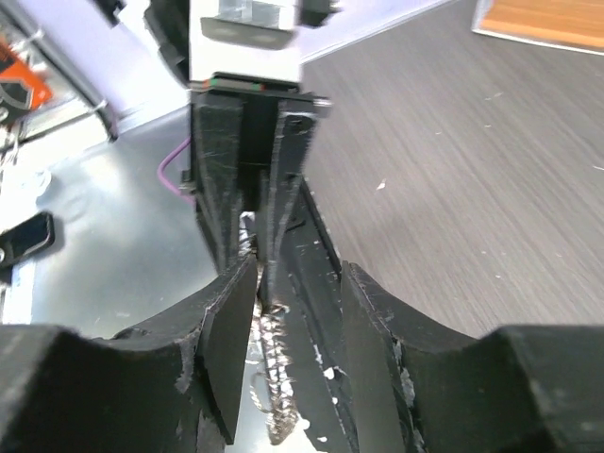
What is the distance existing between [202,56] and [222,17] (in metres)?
0.035

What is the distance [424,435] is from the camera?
0.200 ft

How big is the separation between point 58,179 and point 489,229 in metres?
0.748

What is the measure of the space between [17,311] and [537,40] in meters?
0.947

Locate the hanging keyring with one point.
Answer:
(275,378)

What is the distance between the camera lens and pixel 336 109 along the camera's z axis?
2.079 ft

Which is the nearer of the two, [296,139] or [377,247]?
[296,139]

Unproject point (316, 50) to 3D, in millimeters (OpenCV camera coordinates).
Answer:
(26, -341, 715)

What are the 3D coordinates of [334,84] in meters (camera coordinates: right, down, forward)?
(0.056, -0.254, 0.661)

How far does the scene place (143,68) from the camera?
26.61 inches

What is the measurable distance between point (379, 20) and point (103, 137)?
58.9 centimetres

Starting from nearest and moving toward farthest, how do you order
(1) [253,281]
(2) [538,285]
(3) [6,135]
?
1. (1) [253,281]
2. (2) [538,285]
3. (3) [6,135]

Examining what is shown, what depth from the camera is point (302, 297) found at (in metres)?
0.491

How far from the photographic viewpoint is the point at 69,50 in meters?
0.612

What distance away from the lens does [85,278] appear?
1.898 ft

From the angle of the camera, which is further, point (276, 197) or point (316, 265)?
point (316, 265)

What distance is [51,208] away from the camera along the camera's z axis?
0.665 m

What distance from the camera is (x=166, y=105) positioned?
71.9 centimetres
